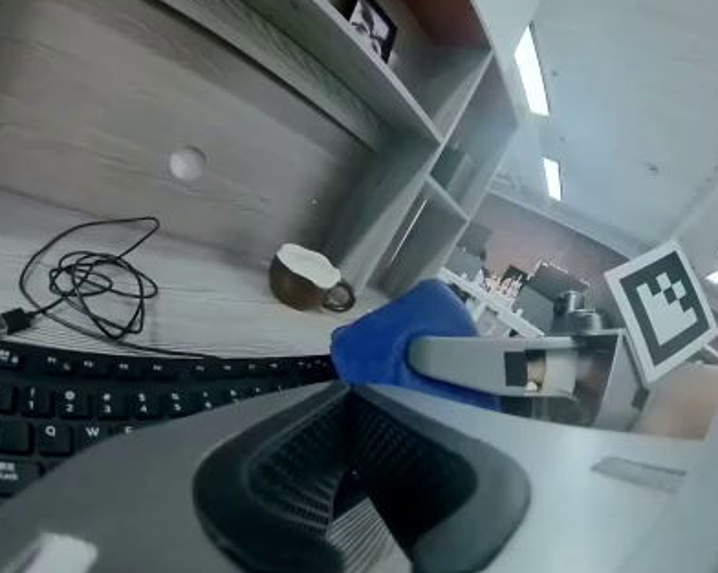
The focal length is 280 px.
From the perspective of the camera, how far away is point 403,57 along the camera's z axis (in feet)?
1.363

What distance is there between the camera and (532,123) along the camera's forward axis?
9.309 ft

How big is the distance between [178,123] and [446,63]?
490 millimetres

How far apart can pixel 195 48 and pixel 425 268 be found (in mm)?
646

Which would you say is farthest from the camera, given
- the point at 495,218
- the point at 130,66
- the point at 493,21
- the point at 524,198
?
the point at 495,218

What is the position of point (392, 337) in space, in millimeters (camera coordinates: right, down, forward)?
(24, 36, 192)

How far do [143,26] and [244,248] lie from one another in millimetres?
360

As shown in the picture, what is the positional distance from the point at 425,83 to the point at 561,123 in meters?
3.393

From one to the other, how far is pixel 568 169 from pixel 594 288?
454.1cm

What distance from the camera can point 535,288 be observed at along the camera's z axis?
2.289m

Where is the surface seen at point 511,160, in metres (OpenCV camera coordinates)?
(2.613, -2.066, 4.029)

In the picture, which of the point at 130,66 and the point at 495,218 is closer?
the point at 130,66

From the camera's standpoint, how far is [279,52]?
0.929 ft

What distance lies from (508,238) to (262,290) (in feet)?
18.811

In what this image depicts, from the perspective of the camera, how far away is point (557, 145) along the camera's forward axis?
9.628 feet

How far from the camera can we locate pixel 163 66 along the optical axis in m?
0.225

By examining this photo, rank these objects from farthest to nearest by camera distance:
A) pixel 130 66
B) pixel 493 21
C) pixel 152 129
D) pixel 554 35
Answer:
1. pixel 554 35
2. pixel 493 21
3. pixel 152 129
4. pixel 130 66

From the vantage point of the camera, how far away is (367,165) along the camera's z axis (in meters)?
0.517

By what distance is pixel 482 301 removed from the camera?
234.0 cm

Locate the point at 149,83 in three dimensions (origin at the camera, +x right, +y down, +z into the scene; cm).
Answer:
(-25.4, -23.9, 22.6)

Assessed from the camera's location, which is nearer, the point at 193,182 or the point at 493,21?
the point at 193,182

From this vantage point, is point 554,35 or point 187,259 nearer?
point 187,259

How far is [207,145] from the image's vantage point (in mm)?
323
